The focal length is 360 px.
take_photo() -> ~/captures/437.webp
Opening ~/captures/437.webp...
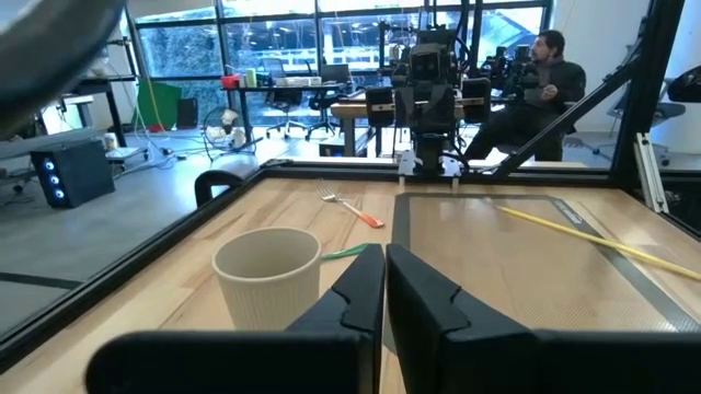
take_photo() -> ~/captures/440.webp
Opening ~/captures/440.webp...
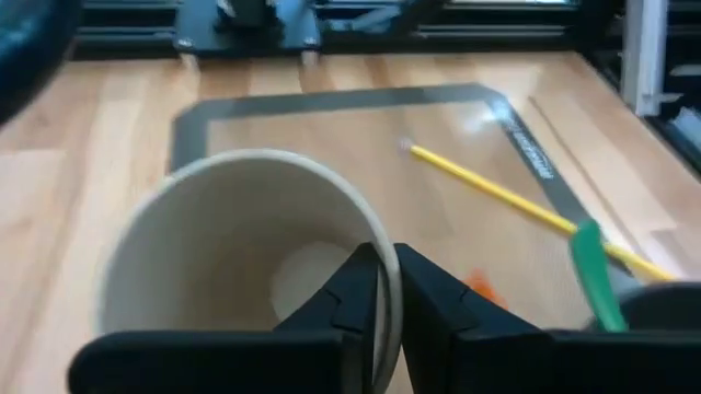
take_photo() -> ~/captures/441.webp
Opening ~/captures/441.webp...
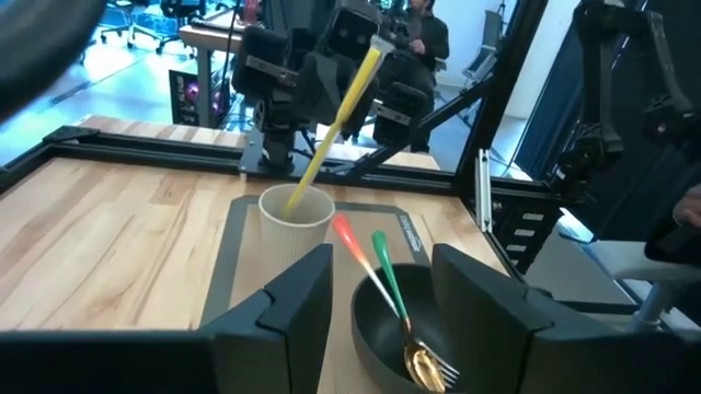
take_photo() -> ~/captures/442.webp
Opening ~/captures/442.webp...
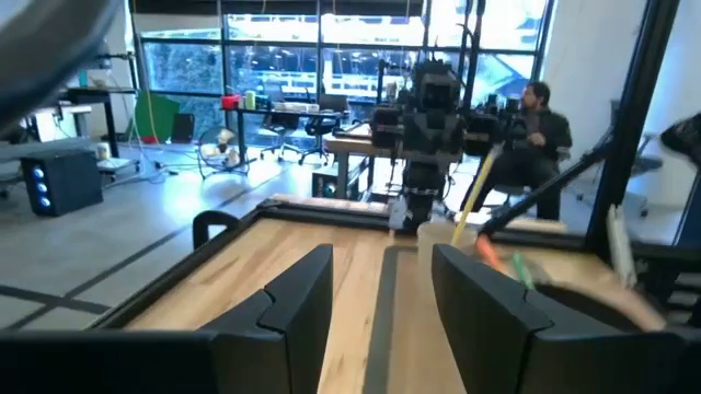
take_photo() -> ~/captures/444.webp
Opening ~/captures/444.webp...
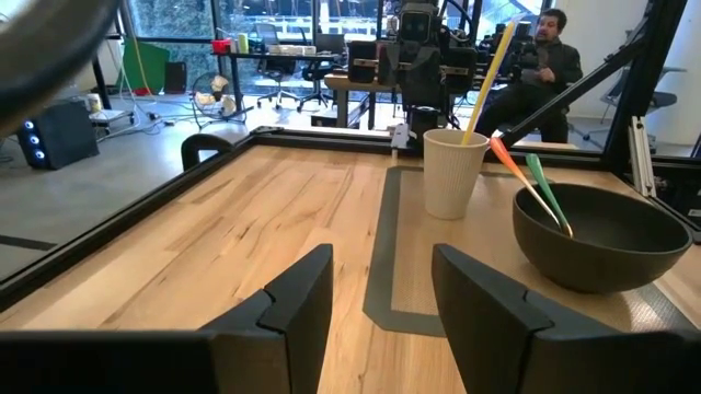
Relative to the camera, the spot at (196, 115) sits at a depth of 4.27 m.
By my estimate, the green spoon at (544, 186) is 0.40 m from the camera.
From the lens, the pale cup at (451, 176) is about 0.45 m away.
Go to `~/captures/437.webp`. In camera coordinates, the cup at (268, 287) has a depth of 0.25 m.
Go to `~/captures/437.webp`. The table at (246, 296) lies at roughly 0.25 m from the camera.
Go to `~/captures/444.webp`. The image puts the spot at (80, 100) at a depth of 3.12 m.
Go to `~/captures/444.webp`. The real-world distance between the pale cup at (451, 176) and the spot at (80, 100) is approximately 3.78 m.
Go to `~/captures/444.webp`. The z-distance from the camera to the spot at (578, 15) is 3.32 m.
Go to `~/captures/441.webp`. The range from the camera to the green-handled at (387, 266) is 0.38 m.
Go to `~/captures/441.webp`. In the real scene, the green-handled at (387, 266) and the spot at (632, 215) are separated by 2.30 m, point to point.
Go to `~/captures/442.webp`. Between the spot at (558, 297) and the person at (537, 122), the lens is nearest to the spot at (558, 297).
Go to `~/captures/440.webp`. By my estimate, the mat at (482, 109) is 0.32 m from the camera.
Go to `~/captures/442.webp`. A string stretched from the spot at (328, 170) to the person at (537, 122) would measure 1.61 m.
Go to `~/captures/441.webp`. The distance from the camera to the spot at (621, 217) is 2.09 m.
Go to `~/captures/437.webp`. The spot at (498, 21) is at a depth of 3.60 m.
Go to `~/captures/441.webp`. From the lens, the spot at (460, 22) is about 3.59 m away.
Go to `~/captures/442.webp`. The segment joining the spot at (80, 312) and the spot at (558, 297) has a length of 2.24 m.
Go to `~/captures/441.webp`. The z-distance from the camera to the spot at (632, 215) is 2.04 m.
